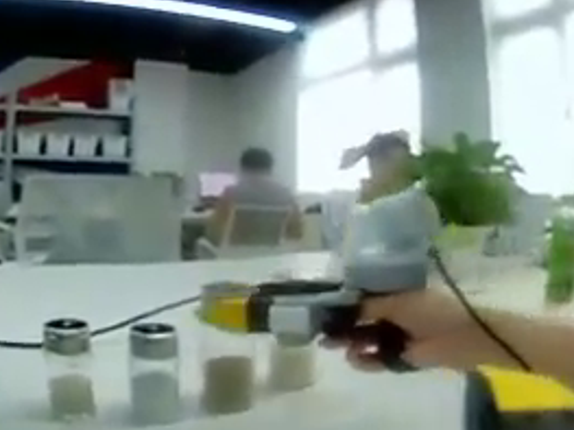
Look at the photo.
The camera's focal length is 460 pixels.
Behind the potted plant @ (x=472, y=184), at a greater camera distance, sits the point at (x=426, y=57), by 2.12 m.
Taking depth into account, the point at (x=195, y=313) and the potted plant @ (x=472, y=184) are 0.74 m apart.
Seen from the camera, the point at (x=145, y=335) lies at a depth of 0.38 m.
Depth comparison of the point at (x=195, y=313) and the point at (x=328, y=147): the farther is the point at (x=328, y=147).
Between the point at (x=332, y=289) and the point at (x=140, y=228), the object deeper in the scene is the point at (x=140, y=228).
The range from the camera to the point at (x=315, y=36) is 4.49 m.
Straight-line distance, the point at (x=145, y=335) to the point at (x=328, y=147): 4.10 m.
